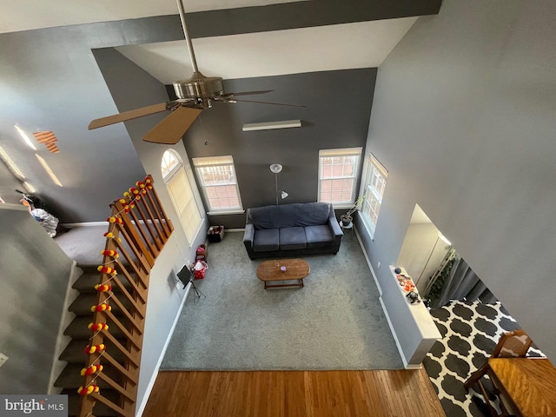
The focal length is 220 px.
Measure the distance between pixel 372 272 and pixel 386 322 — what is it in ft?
3.29

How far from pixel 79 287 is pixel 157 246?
0.99 metres

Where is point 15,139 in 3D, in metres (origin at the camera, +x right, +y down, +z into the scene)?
(-3.55, -0.93, 2.93)

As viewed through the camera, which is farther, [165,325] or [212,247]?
[212,247]

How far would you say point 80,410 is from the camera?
6.30 feet

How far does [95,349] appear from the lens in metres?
2.01

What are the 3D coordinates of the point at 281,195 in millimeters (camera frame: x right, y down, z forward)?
(73, -302, 5195)

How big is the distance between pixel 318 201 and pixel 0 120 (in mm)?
5292

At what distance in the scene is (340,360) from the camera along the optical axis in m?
3.16

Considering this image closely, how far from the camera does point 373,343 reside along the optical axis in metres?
3.32

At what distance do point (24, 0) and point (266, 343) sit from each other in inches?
187

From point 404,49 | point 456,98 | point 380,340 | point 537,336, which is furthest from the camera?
point 380,340

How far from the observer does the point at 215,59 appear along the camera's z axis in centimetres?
317

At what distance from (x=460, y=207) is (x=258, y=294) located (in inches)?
133

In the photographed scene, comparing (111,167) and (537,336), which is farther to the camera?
(111,167)

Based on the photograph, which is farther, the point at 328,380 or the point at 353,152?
the point at 353,152

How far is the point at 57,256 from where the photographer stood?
2.68 m

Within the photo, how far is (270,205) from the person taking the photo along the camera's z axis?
209 inches

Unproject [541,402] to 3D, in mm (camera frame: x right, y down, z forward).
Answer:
(2657, 1957, 2186)

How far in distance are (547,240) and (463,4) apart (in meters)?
1.99

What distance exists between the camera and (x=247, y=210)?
17.0 ft

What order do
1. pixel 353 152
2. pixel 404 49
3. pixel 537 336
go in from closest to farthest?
pixel 537 336 < pixel 404 49 < pixel 353 152

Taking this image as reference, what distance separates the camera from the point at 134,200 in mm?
2709
